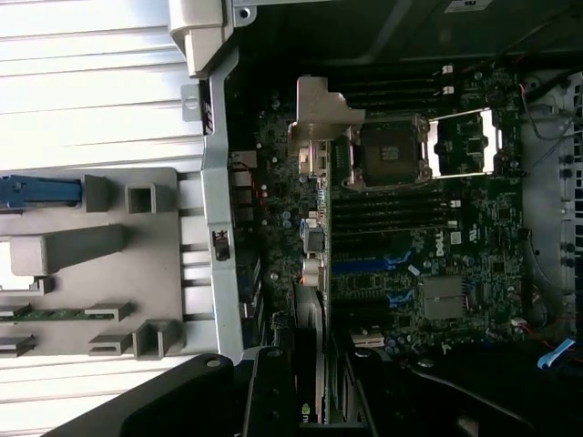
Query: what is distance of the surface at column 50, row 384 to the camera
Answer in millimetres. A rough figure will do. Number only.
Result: 411
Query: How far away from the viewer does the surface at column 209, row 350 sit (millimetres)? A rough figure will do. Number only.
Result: 408
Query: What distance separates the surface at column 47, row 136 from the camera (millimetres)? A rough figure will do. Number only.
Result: 391
